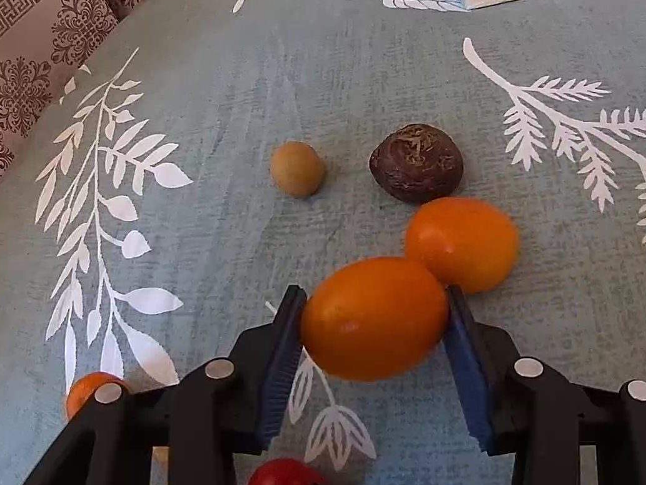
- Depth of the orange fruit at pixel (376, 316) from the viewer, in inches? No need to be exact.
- That's 4 inches.
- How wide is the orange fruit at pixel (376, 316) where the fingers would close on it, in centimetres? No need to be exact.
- That'd be about 4 centimetres.
